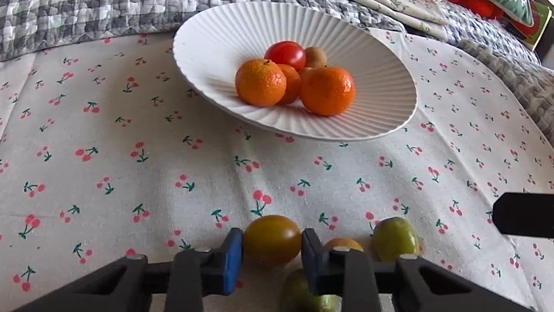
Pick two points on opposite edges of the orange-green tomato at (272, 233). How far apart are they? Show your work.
Real size ≈ 2.6 cm
Opposite edges: (272, 215), (272, 266)
Apparent size = 266 - 215 = 51 px
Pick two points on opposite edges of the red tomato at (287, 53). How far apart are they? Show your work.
Real size ≈ 3.5 cm
Opposite edges: (269, 47), (306, 59)
Apparent size = √((306 - 269)² + (59 - 47)²) = 39 px
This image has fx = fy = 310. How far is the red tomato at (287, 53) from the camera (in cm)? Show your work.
Depth = focal length × real size / apparent size = 310 × 3.5 / 39 = 27.8 cm
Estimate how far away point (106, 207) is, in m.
0.170
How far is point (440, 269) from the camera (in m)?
0.083
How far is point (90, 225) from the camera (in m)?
0.160
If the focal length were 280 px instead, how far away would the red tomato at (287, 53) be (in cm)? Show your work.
Depth = focal length × real size / apparent size = 280 × 3.5 / 39 = 25.1 cm
